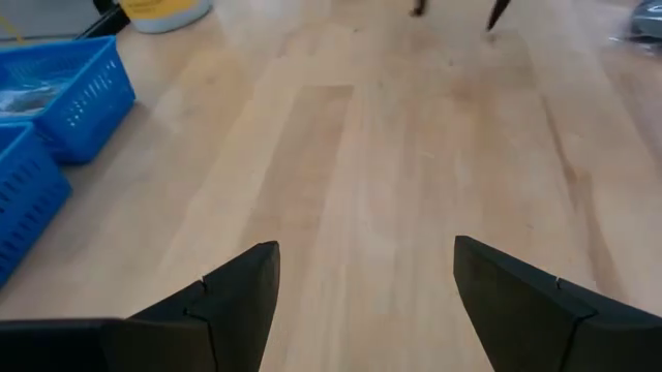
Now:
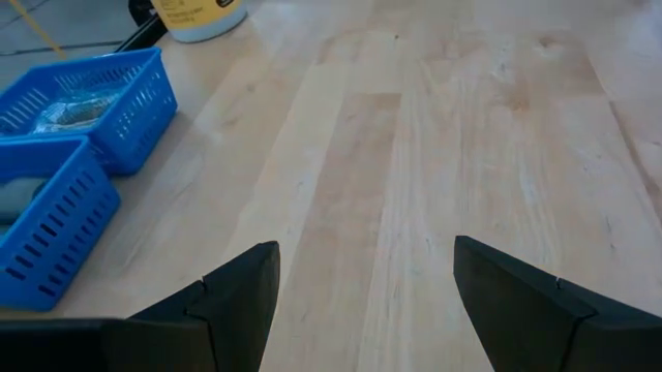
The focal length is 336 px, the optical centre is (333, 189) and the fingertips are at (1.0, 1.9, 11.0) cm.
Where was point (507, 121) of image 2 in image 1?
[450, 113]
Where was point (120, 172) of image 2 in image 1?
[71, 160]
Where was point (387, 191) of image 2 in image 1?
[333, 179]
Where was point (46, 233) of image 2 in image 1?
out of view
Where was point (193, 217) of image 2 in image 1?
[143, 206]
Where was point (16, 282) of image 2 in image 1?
out of view
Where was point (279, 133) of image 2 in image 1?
[234, 124]
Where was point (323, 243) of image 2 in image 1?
[266, 230]
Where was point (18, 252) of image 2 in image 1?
out of view
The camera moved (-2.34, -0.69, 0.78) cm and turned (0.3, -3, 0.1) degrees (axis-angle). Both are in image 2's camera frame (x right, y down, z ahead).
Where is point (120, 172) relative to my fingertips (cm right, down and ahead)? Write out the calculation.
In image 1: (71, 160)
Lens distortion: small
With the camera's turn undone = (71, 160) rotated by (-0.3, 3, -0.1) degrees = (98, 163)
Disparity in x = 98 - 120 = -22 px
Pixels from centre = 98 - 333 = -235 px
Depth = (focal length * move right - pixels from centre * move ahead) / disparity = (336 * (-2.34) - (-235) * 0.78) / (-22) = (-786.24 - (-183.3)) / (-22) = -602.94 / (-22) = 27.4 cm
Right of the camera ~ -17.6 cm
Down from the camera ~ -1.5 cm
Offset = (right, down, depth) - fingertips = (-17.6, -1.5, 27.4) - (1.0, 1.9, 11.0) = (-18.6, -3.4, 16.4) cm
If I closed now, would that point be between the fingertips? no
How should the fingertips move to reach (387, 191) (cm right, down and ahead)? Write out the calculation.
In image 1: (333, 179)
Lens distortion: small
With the camera's turn undone = (333, 179) rotated by (-0.3, 3, -0.1) degrees = (351, 181)
Disparity in x = 351 - 387 = -36 px
Pixels from centre = 351 - 333 = 18 px
Depth = (focal length * move right - pixels from centre * move ahead) / disparity = (336 * (-2.34) - 18 * 0.78) / (-36) = (-786.24 - 14.04) / (-36) = -800.28 / (-36) = 22.2 cm
Right of the camera = (x - centre x) * depth / focal length = (387 - 333) * 22.2 / 336 = 3.6 cm
Down from the camera = (y - centre y) * depth / focal length = (191 - 189) * 22.2 / 336 = 0.1 cm
Offset = (right, down, depth) - fingertips = (3.6, 0.1, 22.2) - (1.0, 1.9, 11.0) = (2.6, -1.8, 11.2) cm
If I closed now, would that point be between the fingertips? no
